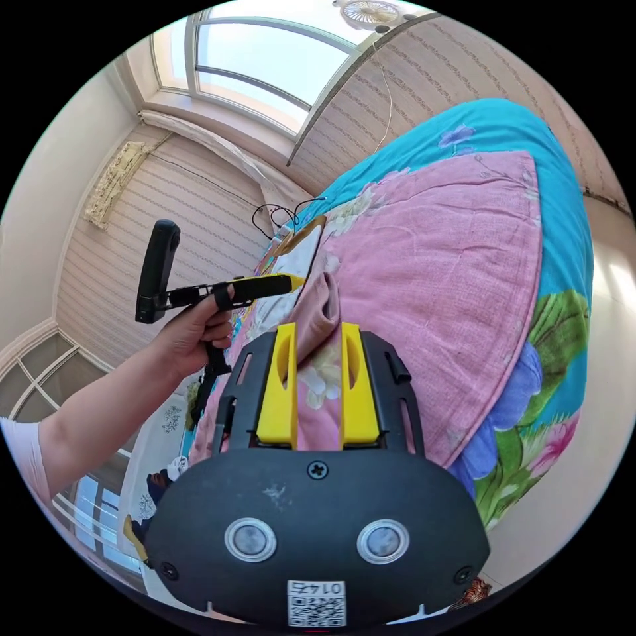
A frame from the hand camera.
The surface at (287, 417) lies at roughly 65 mm from the camera.
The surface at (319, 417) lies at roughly 173 mm from the camera.
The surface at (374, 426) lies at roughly 61 mm from the camera.
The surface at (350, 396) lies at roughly 73 mm from the camera.
